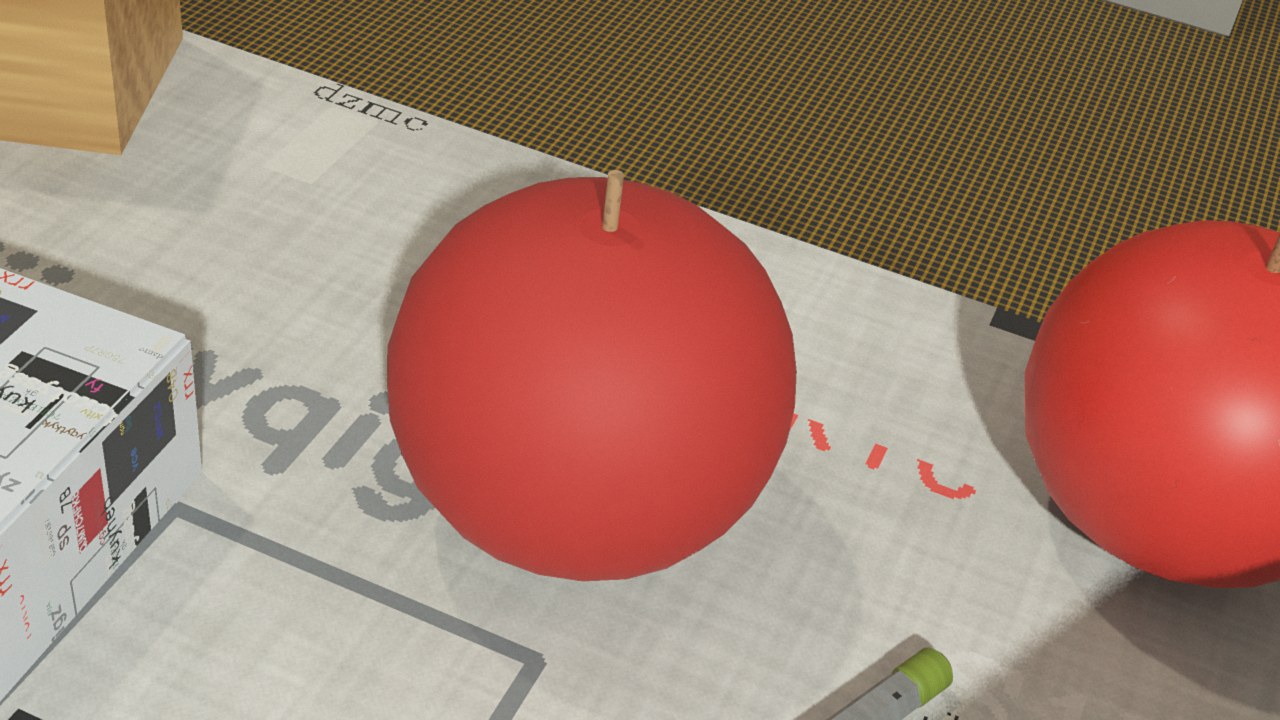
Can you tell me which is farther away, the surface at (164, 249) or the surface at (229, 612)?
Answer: The surface at (164, 249).
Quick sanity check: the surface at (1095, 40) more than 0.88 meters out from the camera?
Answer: Yes.
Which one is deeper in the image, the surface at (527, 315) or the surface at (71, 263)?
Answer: The surface at (71, 263).
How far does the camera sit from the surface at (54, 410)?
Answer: 0.271 meters.
